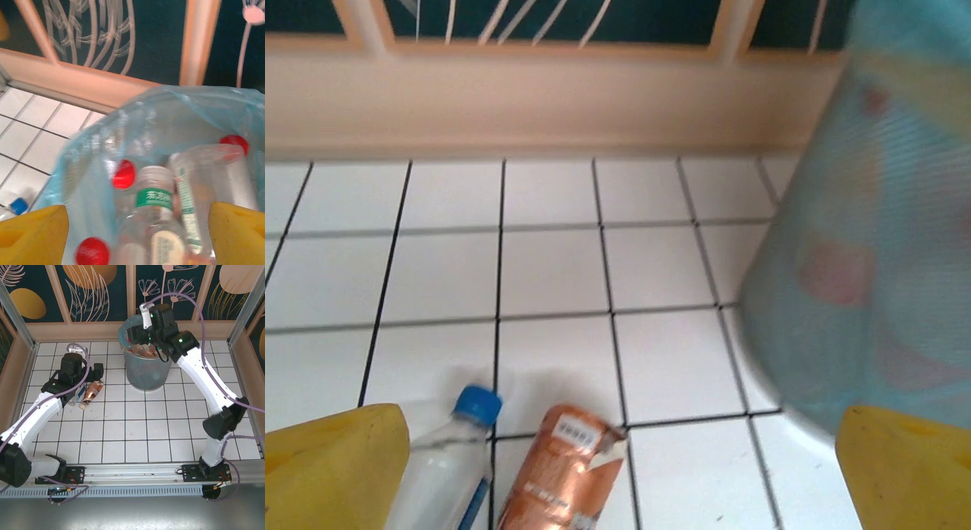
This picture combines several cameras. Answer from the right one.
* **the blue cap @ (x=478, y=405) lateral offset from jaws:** 9.6 centimetres left.
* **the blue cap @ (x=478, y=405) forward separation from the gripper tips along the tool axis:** 15.5 centimetres.
